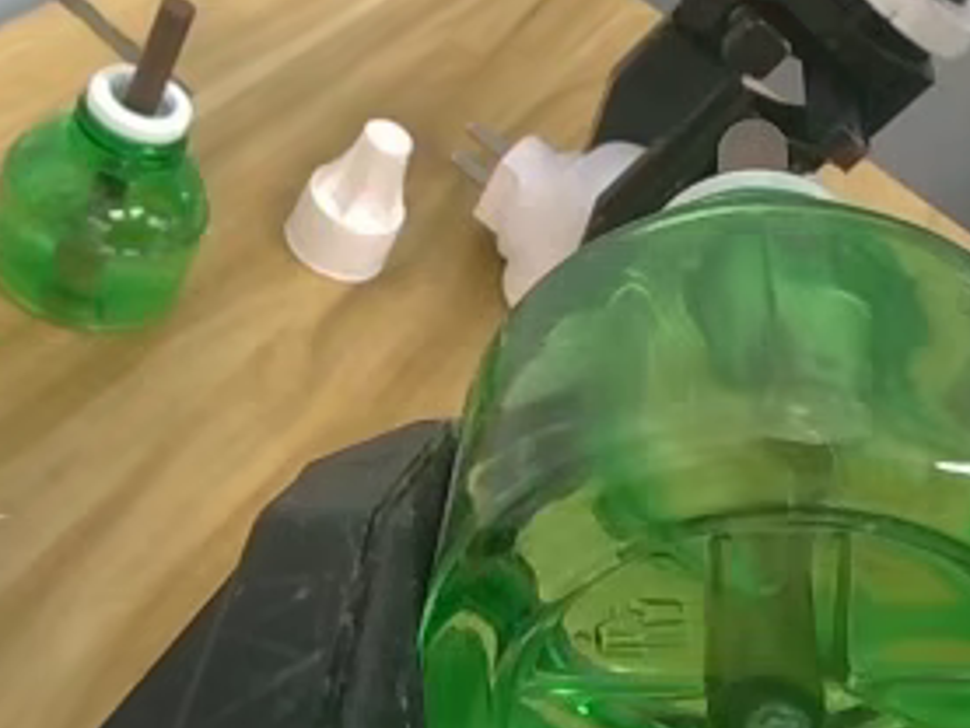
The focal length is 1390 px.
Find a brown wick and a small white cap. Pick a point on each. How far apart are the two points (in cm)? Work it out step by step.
Brown wick: at (145, 92), depth ≈ 27.3 cm
Small white cap: at (348, 215), depth ≈ 32.9 cm
Difference across the image ≈ 3.4 cm
Depth difference = 32.9 − 27.3 = 5.6 cm
Total distance = √(difference across the image² + depth difference²) = √(3.4² + 5.6²) = 6.6 cm
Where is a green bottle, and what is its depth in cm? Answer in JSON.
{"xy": [793, 635], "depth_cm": 7.9}
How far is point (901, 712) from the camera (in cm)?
8.1
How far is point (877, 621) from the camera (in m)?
0.078
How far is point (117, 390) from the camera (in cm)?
28.4
